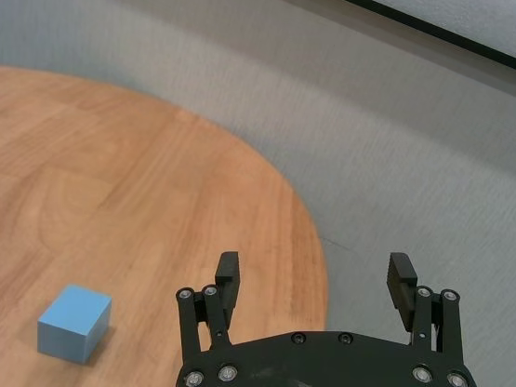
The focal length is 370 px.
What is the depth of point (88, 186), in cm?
36.0
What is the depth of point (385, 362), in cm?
10.1
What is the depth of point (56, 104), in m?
0.468
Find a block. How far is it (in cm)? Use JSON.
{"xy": [73, 324], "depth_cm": 21.2}
